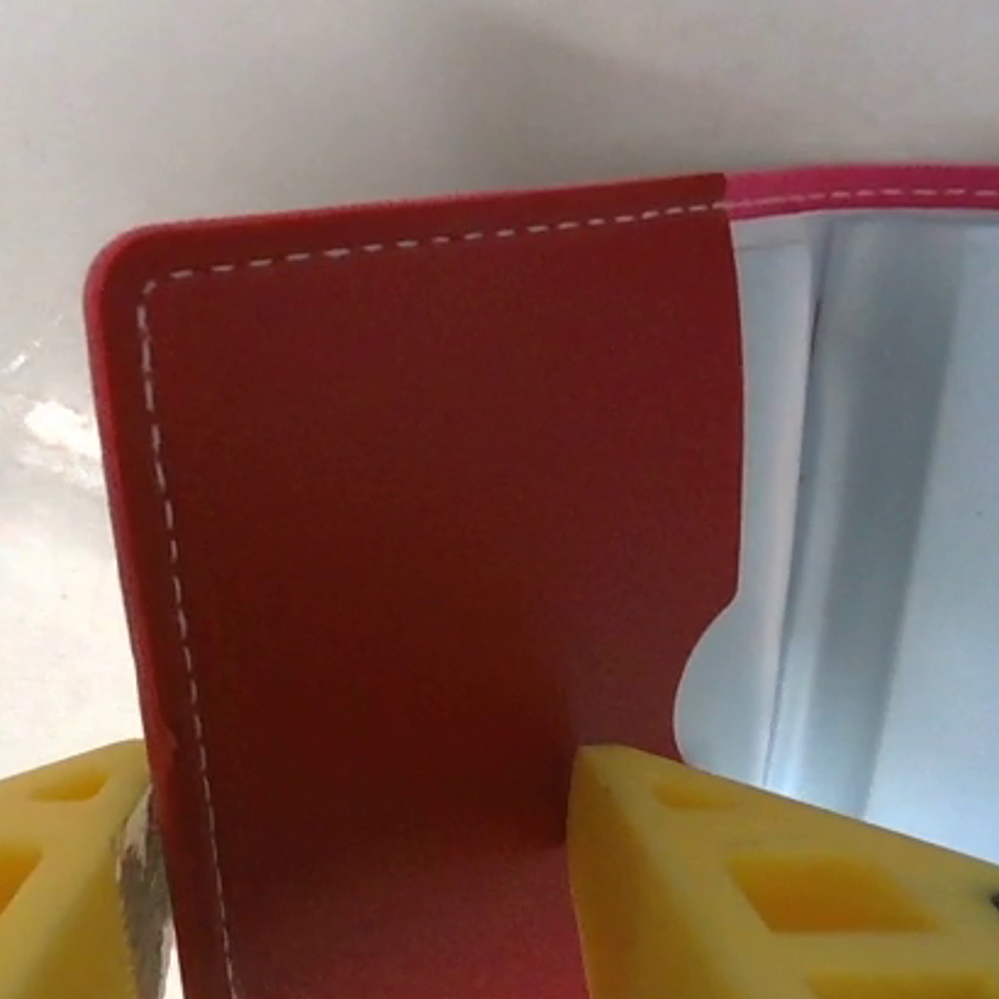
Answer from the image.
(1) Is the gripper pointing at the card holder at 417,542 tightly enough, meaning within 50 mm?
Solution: yes
